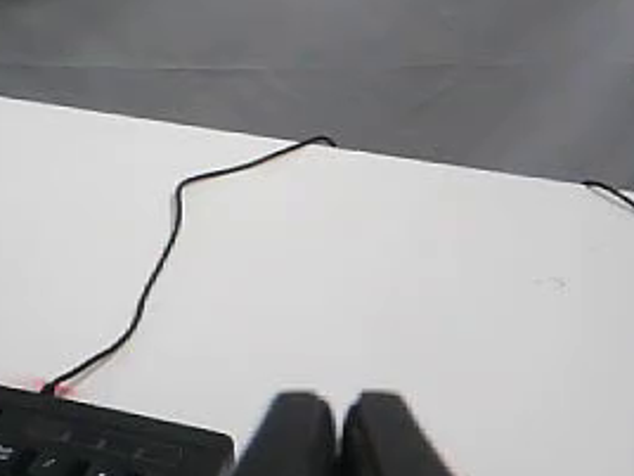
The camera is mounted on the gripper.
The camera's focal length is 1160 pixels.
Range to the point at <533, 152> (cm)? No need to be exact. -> Maybe 126 cm.
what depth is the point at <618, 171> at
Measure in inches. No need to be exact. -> I'd say 50 in.
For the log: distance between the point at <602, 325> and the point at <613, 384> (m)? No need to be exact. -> approx 0.05 m
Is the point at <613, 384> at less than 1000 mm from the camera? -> Yes.
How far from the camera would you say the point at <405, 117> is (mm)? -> Somewhere near 1266 mm.
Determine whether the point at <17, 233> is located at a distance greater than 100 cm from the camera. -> No.
